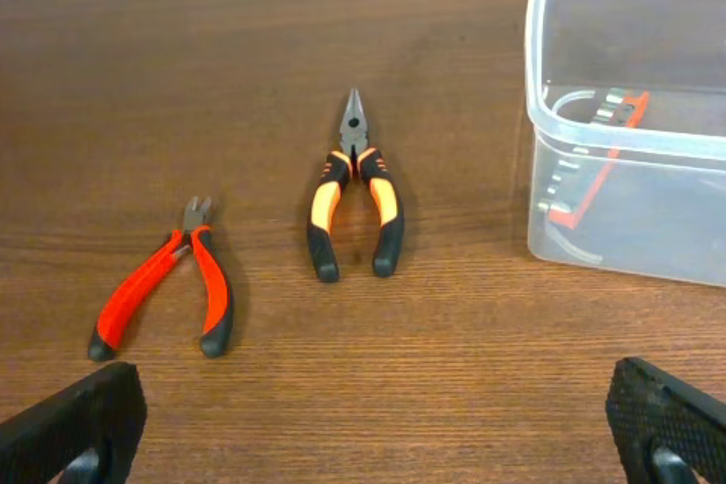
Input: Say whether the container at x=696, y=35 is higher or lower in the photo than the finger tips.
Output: The container at x=696, y=35 is higher in the photo.
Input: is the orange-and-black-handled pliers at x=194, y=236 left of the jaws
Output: yes
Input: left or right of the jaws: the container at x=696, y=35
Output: Right, as far as I can tell.
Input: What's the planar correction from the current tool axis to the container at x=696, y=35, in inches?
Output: The alignment correction needed for the container at x=696, y=35 in the gripper frame is 8.0 in to the right and 1.5 in up.
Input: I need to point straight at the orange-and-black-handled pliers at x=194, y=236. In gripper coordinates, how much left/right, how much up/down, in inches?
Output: Move the gripper 4.1 in to the left and 2.5 in down.
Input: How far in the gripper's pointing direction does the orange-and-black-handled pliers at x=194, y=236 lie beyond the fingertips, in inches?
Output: The orange-and-black-handled pliers at x=194, y=236: 6.9 in.
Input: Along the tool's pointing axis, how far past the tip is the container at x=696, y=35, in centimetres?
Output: That'd be 25.9 cm.
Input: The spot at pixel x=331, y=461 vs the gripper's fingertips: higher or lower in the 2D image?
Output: The spot at pixel x=331, y=461 is lower in the 2D image.
